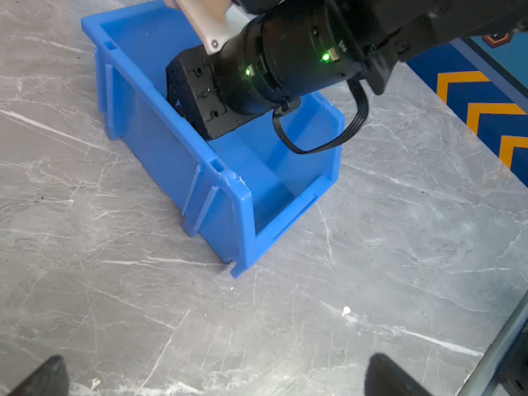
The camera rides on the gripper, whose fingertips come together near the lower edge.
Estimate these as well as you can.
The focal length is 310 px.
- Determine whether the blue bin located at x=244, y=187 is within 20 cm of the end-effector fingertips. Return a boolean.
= True
